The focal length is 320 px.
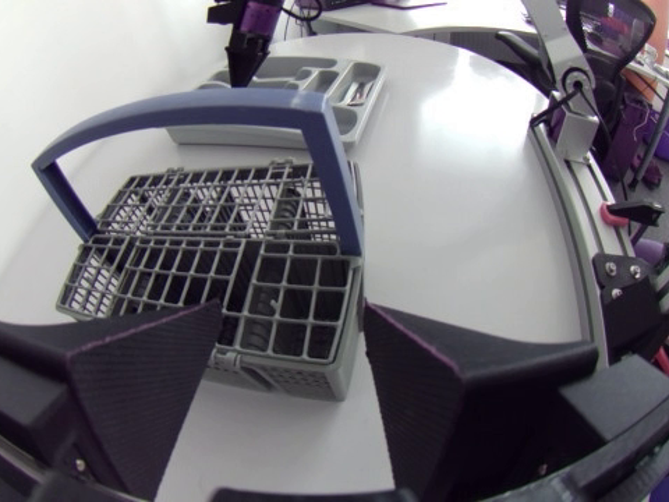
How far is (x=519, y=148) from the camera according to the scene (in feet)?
1.314

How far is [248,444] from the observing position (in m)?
0.217

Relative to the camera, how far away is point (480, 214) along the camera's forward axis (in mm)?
336

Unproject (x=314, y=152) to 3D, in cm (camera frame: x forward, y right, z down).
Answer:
(12.0, -0.8, -3.9)

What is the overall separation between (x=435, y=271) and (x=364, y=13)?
1.175 m

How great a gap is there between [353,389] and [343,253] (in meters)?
0.134

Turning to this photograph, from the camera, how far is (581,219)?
26.3 centimetres

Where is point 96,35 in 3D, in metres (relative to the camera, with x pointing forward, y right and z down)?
(0.455, -0.558, -0.503)

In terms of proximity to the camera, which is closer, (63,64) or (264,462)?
(264,462)

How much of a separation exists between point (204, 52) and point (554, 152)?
1.072 m

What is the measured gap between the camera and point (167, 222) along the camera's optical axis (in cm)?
20.8

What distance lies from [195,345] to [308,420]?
0.587ft

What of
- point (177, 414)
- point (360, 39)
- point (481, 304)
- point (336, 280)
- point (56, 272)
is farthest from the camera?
point (360, 39)

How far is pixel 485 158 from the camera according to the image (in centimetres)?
39.1

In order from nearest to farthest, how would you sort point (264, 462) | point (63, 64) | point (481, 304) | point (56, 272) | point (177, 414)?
point (177, 414) → point (264, 462) → point (481, 304) → point (56, 272) → point (63, 64)

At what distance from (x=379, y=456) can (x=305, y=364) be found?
0.429 feet

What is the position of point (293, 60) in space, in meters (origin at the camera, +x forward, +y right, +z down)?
(0.570, -0.081, -0.396)

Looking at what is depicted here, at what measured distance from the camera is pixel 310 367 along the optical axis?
0.145 metres

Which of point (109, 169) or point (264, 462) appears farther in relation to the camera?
point (109, 169)

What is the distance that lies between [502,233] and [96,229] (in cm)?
39.7

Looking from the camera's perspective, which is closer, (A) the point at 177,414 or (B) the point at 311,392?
(A) the point at 177,414

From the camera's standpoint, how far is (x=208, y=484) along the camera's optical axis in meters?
0.194

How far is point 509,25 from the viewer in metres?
0.883
